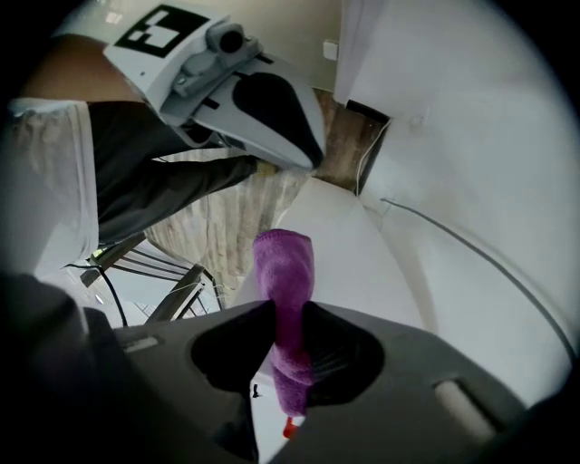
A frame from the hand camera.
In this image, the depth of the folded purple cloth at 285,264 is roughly 11.0 cm.
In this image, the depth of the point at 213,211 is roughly 111.5 cm.
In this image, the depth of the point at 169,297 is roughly 129.3 cm.
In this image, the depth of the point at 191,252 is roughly 154.4 cm.
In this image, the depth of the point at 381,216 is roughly 41.2 cm.
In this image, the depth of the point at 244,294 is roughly 16.8 cm.
